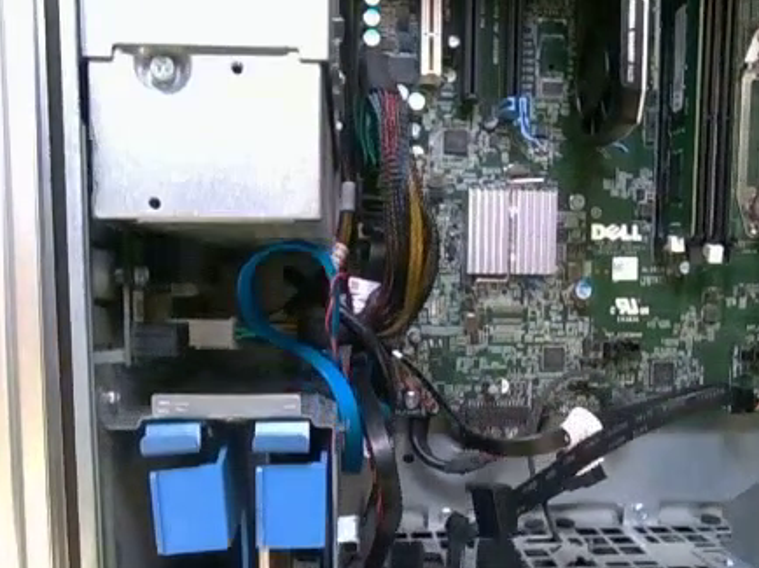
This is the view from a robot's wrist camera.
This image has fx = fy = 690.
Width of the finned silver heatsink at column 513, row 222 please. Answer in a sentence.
The width of the finned silver heatsink at column 513, row 222 is 4.3 cm.

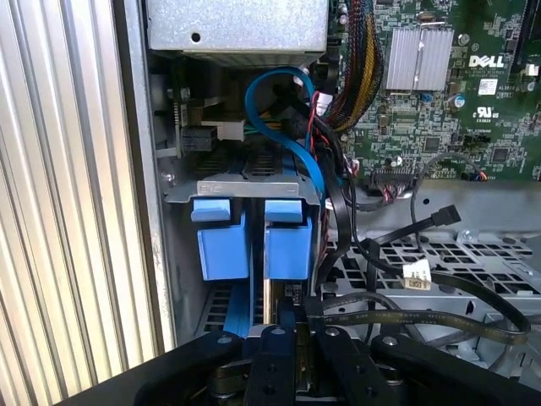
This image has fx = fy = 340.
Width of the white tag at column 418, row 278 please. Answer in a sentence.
The width of the white tag at column 418, row 278 is 1.3 cm.

